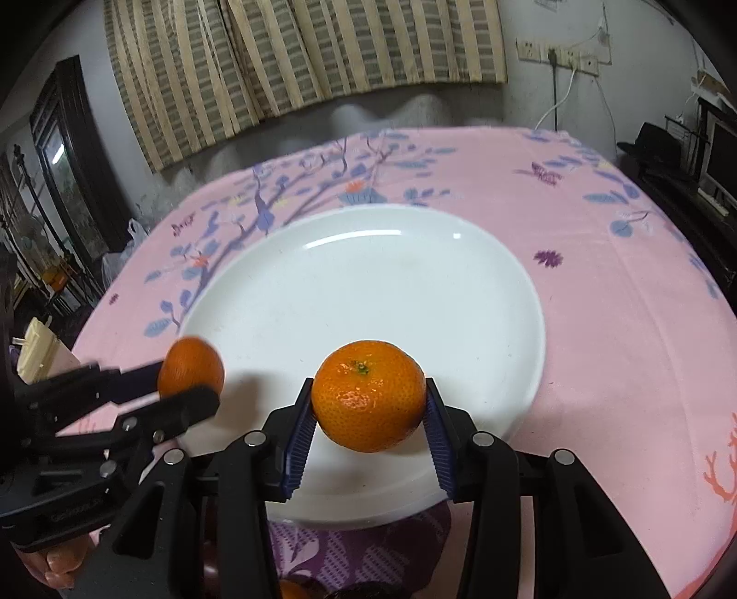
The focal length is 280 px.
Would you say the spot at pixel (559, 363) lies more than 7 centimetres from where the camera is? Yes or no?
yes
Along the viewing direction, how far away is the spot at pixel (529, 491)?
~6 centimetres
how far away is the spot at pixel (353, 395) from the camera in this shot
~9 centimetres
